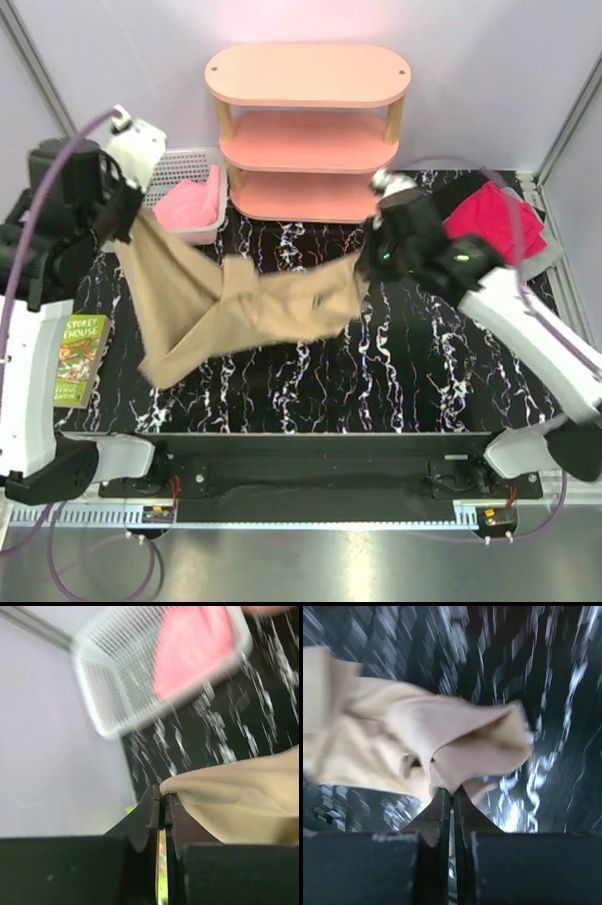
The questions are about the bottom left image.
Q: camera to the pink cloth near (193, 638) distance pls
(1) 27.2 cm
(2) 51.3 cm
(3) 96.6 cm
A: 2
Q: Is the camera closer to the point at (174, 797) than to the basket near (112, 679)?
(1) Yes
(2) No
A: 1
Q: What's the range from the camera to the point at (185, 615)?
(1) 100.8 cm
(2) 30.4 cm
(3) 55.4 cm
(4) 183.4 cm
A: 3
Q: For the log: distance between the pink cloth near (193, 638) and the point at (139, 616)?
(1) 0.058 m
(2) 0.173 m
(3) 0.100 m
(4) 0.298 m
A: 2
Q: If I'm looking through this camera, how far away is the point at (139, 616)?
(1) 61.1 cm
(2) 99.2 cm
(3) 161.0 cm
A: 1
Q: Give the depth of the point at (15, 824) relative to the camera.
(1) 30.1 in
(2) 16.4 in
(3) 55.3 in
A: 2
